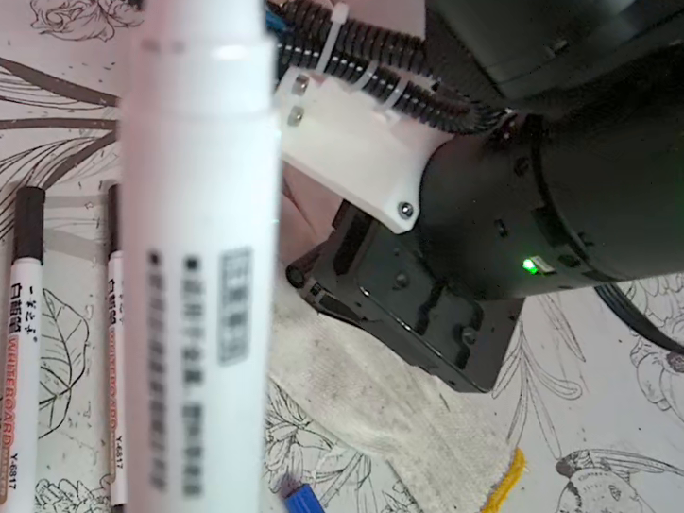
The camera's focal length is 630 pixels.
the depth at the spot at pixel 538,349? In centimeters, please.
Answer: Around 42.0 cm.
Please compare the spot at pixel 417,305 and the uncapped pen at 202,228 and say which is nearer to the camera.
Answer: The uncapped pen at 202,228.
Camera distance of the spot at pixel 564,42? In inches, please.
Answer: Around 6.3 in.
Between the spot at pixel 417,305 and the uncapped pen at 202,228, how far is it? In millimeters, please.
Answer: Around 196 mm.
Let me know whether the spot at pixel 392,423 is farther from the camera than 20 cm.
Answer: Yes.
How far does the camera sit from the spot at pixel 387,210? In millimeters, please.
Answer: Around 235 mm.
